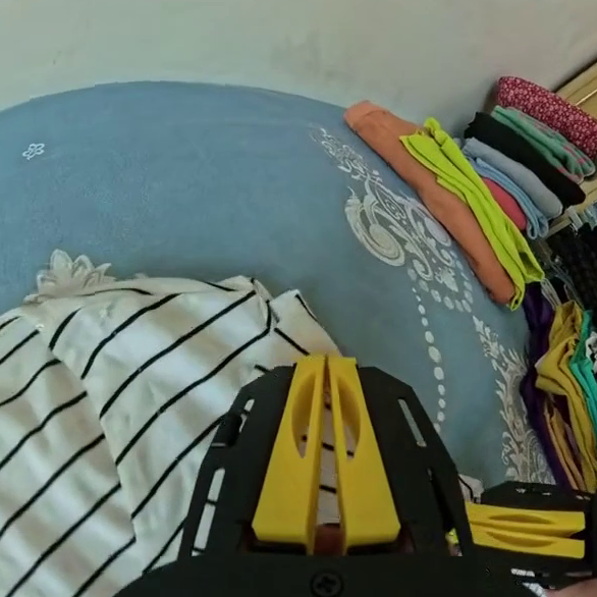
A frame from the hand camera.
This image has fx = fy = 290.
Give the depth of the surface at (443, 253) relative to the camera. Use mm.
456 millimeters

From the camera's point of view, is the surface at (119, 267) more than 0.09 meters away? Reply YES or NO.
YES

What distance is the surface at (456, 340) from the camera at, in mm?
343 millimeters

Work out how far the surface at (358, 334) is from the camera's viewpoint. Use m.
0.267 meters

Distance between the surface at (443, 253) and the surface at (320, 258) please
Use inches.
11.0 inches

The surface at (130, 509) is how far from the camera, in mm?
105 millimeters

